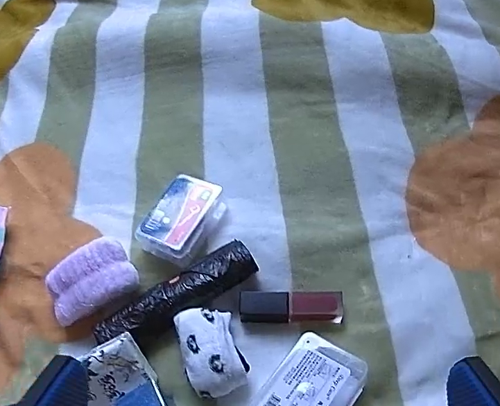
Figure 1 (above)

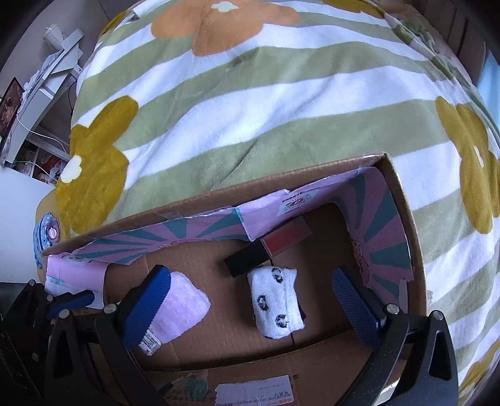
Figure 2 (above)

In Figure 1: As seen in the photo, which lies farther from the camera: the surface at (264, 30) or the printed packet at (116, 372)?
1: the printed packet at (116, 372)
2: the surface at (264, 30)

2

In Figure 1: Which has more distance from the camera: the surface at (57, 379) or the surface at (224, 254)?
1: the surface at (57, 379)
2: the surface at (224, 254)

2

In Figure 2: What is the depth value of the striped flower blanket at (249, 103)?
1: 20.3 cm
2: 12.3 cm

1

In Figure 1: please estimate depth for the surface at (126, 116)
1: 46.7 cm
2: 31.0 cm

1

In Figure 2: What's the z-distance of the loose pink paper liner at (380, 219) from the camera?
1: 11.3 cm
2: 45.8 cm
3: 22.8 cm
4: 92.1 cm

1

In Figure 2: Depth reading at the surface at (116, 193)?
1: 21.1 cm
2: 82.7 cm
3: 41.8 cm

1

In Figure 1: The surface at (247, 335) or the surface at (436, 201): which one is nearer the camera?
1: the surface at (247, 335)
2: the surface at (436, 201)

1

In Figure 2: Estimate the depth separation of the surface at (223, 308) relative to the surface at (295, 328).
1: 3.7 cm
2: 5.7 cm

1

